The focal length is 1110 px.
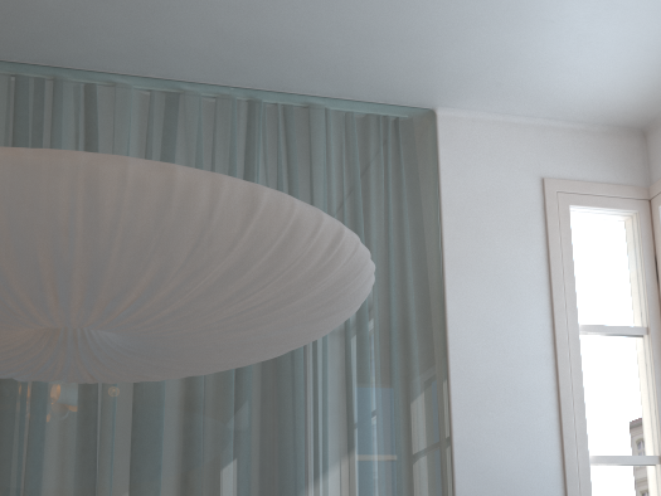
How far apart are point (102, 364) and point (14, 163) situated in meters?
0.93

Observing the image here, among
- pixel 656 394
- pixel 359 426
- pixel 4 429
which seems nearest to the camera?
pixel 4 429

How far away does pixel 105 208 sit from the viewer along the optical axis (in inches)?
84.3

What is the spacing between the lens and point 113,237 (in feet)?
7.19

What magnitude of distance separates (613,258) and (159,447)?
2972cm

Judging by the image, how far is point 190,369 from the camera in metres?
2.95

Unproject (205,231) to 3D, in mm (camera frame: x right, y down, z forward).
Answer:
(-244, -32, 2237)

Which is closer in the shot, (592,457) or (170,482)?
(170,482)

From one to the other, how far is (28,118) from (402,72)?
4.47 ft

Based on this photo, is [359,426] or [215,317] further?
[359,426]

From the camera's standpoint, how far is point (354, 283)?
8.67 ft

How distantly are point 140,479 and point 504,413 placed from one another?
137 centimetres

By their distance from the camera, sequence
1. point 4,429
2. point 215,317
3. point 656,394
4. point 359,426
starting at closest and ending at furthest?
point 215,317 < point 4,429 < point 359,426 < point 656,394

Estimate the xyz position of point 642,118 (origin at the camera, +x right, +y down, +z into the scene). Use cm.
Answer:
(131, -54, 463)

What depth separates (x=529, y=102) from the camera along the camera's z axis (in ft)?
14.7

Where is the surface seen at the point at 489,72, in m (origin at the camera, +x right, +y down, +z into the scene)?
(0.60, -0.67, 4.25)

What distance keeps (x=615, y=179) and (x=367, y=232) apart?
3.74 feet

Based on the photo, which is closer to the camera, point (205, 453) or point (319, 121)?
point (205, 453)

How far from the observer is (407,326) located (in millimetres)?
4202

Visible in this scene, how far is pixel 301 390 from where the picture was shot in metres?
4.02

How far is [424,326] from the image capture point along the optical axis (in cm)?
422

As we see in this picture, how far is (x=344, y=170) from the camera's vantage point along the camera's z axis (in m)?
4.35

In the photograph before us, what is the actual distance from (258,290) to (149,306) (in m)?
0.23
